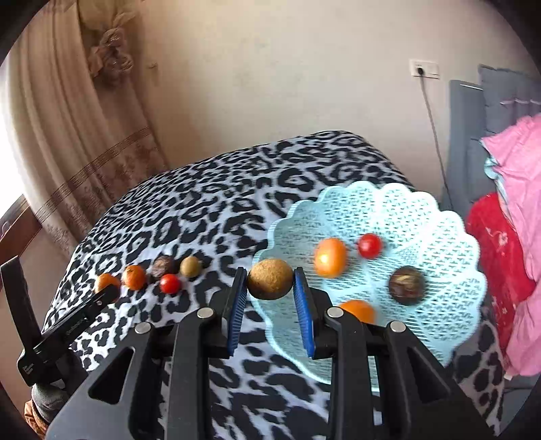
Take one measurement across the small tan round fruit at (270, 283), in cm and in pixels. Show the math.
True span: about 2.3 cm
Opposite edges: (270, 258), (270, 299)
Span in pixels = 299 - 258 = 41 px
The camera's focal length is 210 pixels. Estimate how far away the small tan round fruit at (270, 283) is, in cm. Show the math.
Distance = focal length * true span / span in pixels = 210 * 2.3 / 41 = 11.8 cm
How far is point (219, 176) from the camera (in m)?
0.464
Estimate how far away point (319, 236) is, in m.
0.236
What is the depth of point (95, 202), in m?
0.638
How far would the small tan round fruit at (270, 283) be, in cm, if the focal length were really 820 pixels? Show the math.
Distance = focal length * true span / span in pixels = 820 * 2.3 / 41 = 46.0 cm
